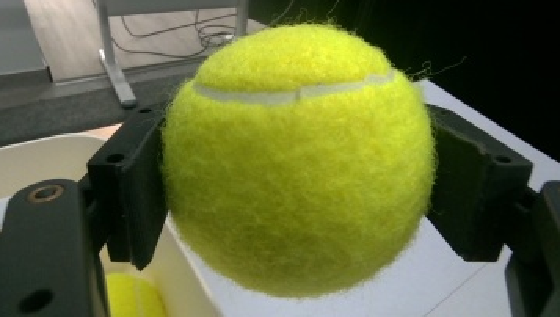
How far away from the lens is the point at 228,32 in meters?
2.35

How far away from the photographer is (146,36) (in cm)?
209.0

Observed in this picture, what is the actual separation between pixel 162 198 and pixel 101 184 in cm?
2.0

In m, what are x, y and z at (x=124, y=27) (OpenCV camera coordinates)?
(-0.994, -0.839, 2.125)

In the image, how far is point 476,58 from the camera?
1.22 metres

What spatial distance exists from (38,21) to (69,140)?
2.37m

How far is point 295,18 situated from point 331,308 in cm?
187.8

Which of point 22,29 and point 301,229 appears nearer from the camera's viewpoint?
point 301,229

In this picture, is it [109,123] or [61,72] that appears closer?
[109,123]

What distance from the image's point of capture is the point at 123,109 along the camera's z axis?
1530 mm

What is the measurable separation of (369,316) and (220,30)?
7.697 ft

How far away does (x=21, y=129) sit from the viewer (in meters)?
1.32

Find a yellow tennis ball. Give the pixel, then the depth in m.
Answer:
(297,157), 0.067 m

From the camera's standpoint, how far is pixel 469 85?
4.171ft

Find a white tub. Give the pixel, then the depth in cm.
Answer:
(7,171), 20.0 cm

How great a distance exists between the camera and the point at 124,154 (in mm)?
78

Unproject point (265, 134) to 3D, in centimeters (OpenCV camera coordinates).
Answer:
(-0.3, -0.5, 6.7)

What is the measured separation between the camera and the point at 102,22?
1568 millimetres
